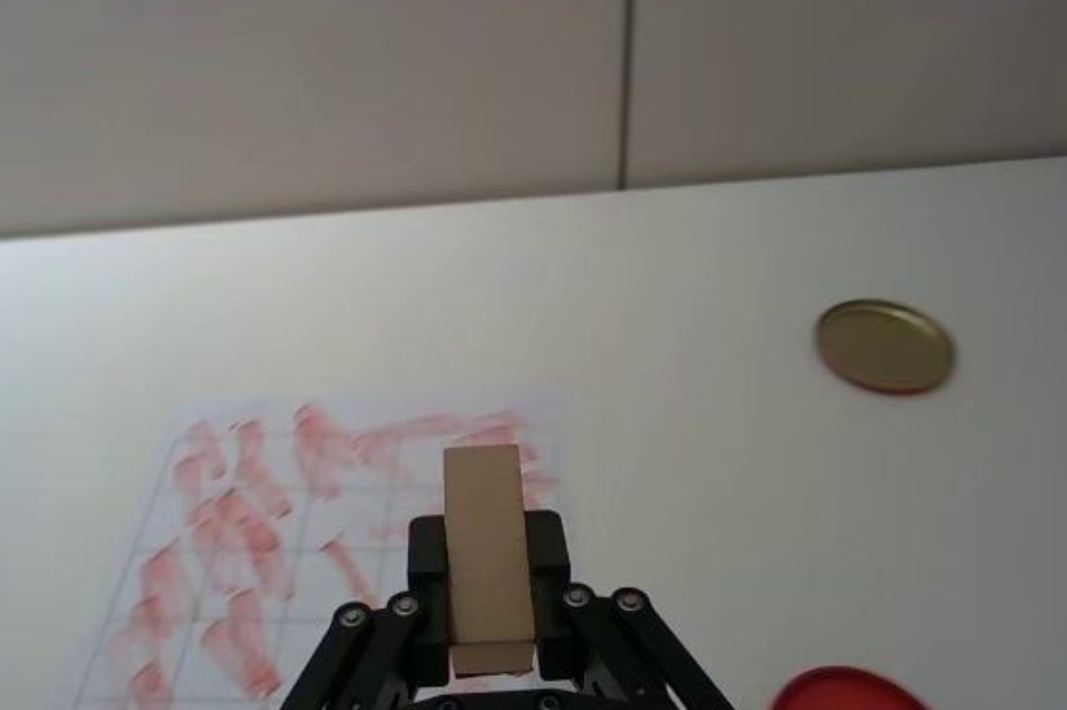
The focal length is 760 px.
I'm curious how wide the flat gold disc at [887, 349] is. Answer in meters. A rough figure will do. Roughly 0.07 meters.
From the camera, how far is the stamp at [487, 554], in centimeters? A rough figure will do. The stamp at [487, 554] sits about 16 centimeters away.
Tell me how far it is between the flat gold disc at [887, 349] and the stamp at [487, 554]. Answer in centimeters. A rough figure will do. Looks like 31 centimeters.
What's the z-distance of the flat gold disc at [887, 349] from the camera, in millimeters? Approximately 383 millimeters.
